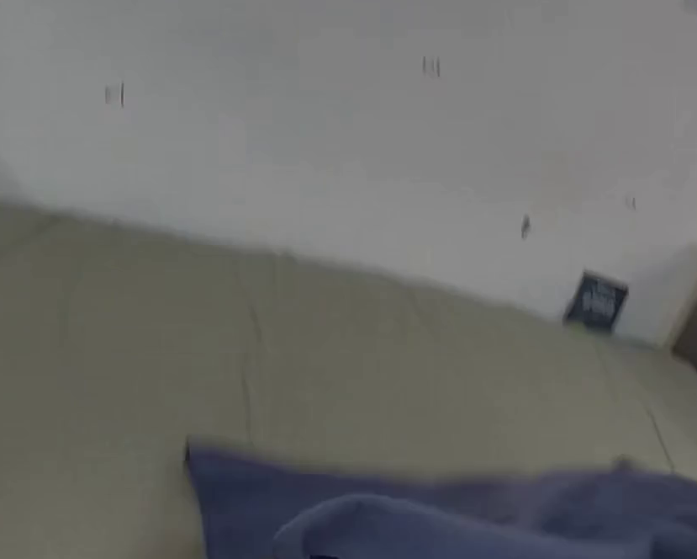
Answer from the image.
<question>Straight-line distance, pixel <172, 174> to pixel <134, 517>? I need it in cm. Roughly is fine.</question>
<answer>They're about 79 centimetres apart.</answer>
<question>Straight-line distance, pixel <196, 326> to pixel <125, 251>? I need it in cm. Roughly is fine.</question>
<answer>They're about 30 centimetres apart.</answer>
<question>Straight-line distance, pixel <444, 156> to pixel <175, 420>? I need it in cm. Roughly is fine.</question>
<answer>They're about 80 centimetres apart.</answer>
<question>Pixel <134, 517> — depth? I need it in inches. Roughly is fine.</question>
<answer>Approximately 13 inches.</answer>
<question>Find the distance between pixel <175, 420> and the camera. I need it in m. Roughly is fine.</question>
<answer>It's roughly 0.47 metres from the lens.</answer>
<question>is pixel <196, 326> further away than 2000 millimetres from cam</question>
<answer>No</answer>
